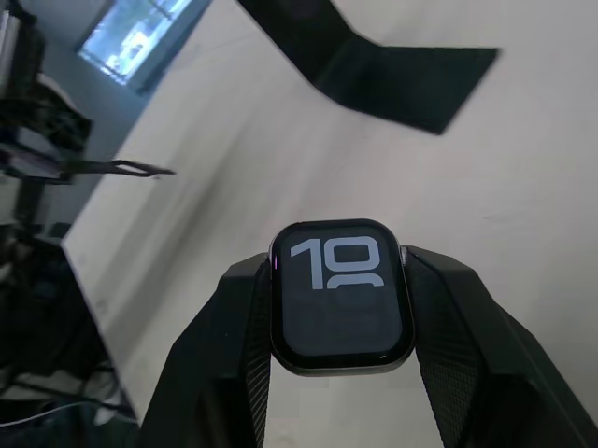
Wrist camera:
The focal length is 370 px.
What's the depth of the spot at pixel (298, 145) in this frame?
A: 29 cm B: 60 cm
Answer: A
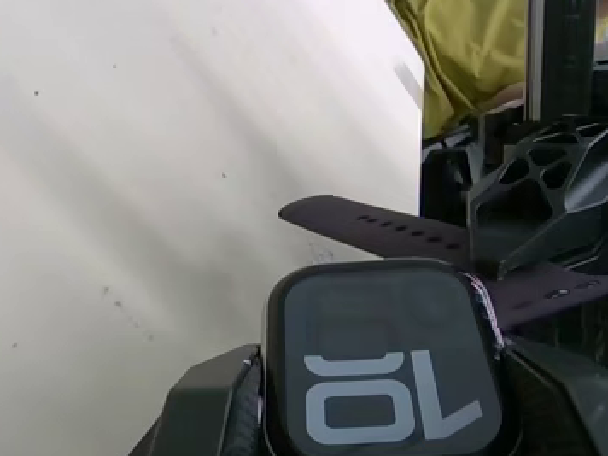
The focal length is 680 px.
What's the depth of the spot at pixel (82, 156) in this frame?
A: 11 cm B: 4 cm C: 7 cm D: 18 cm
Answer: D
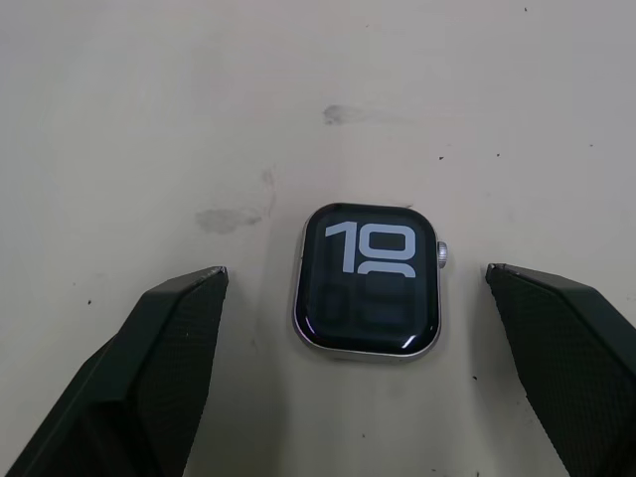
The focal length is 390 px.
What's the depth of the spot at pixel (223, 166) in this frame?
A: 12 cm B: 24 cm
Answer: A
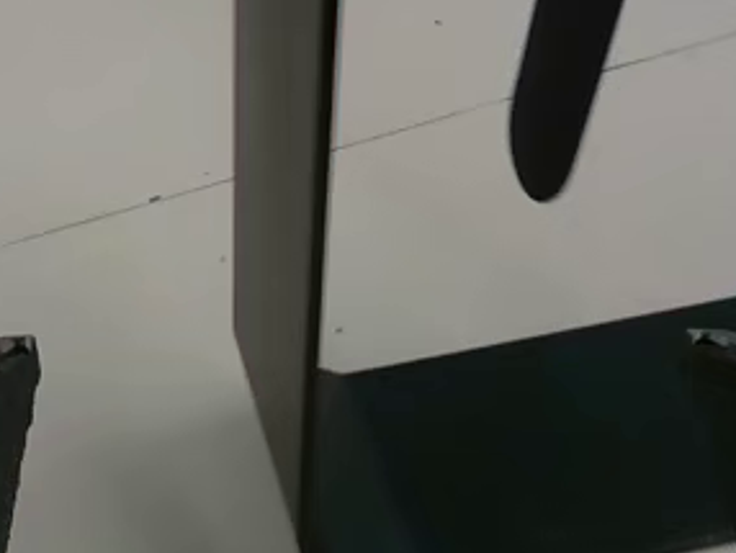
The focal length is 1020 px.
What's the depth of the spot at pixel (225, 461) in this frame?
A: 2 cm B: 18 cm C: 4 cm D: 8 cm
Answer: B
